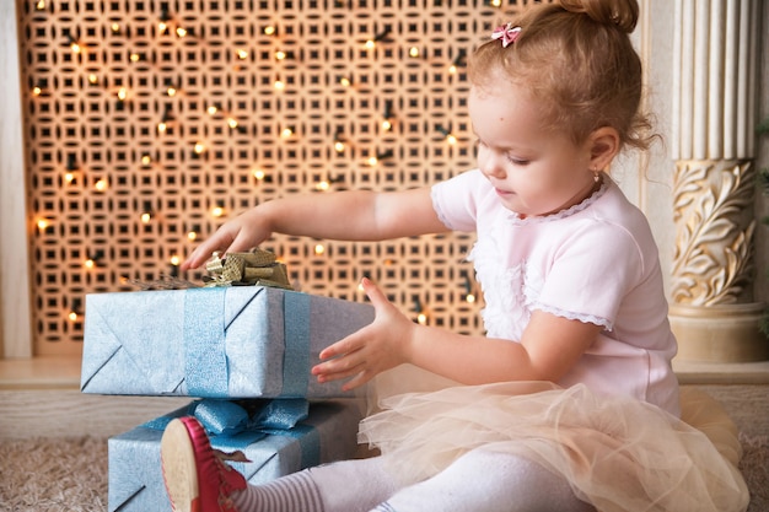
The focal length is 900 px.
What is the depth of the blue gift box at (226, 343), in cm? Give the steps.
Edge pixels: (84, 319), (373, 319)
Physical size ~ 34.4 cm
Apparent size = 373 - 84 = 289 px
Distance from the camera = focal length * physical size / apparent size = 900 * 34.4 / 289 = 107.1 cm
